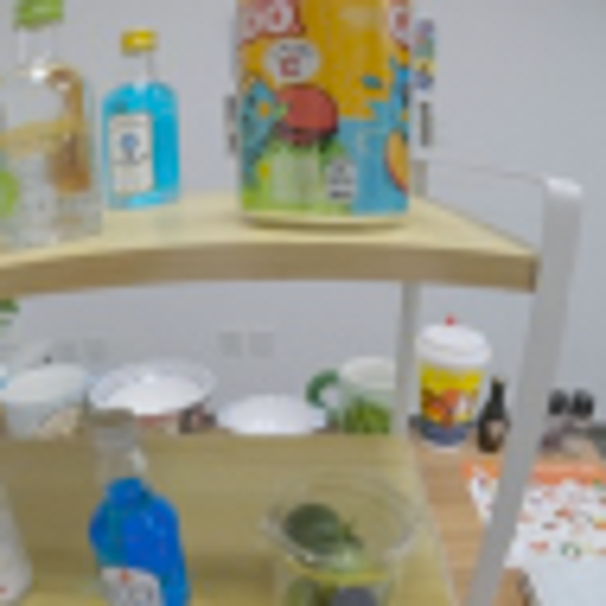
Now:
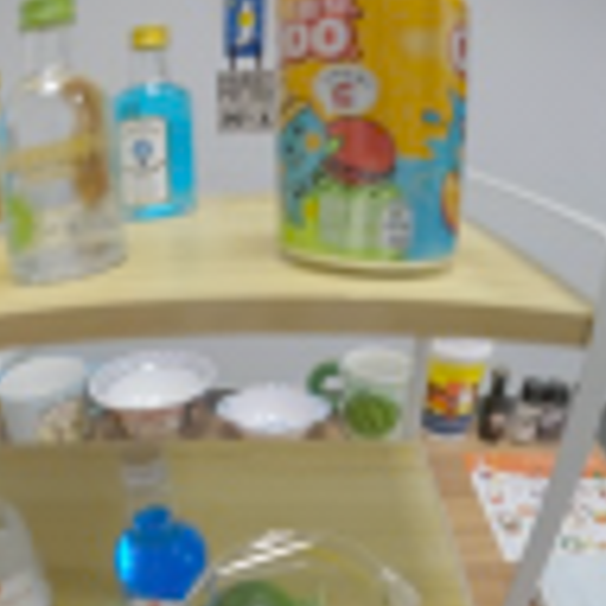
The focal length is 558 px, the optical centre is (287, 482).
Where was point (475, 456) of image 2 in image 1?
[472, 465]
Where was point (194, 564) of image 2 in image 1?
[167, 537]
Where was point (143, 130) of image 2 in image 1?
[130, 125]
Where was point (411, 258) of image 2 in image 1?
[358, 212]
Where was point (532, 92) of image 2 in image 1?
[536, 113]
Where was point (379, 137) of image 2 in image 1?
[322, 101]
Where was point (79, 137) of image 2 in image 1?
[63, 118]
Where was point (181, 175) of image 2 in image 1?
[167, 168]
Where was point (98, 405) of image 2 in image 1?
[98, 411]
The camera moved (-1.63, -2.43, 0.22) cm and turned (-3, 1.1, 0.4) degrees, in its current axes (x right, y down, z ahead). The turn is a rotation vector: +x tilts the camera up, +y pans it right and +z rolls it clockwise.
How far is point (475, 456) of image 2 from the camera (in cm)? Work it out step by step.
Match in image 1: (472, 465)
Lens distortion: too large to triangulate
Estimated depth ~ 66.0 cm
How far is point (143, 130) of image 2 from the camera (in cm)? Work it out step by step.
Match in image 1: (130, 125)
Lens distortion: too large to triangulate
Estimated depth ~ 20.1 cm
